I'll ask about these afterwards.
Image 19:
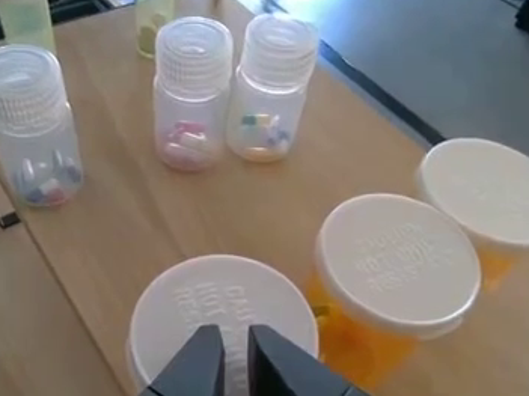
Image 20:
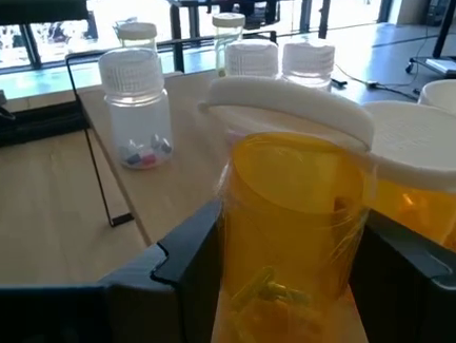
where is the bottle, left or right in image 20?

left

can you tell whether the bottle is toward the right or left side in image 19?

left

